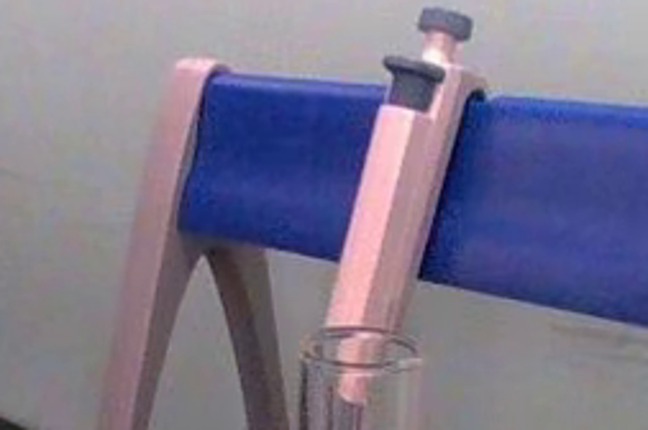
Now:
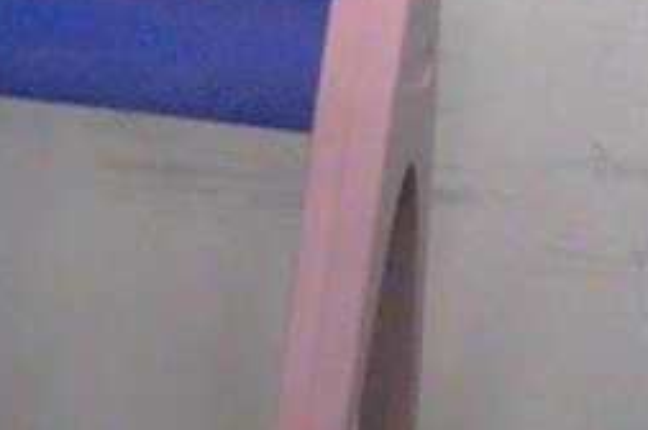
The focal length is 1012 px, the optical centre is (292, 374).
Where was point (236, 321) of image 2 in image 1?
out of view
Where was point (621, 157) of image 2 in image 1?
out of view
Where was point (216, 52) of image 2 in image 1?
out of view
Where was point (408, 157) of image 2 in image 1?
out of view
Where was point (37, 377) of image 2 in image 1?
out of view
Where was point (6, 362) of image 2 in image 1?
out of view
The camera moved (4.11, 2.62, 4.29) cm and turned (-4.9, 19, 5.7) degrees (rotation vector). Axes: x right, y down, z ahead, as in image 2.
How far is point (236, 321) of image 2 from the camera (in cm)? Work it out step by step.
Match in image 1: out of view, so can't triangulate
Depth by eye: about 44.8 cm
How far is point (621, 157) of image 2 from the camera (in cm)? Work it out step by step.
Match in image 1: out of view, so can't triangulate
Depth by eye: about 37.4 cm
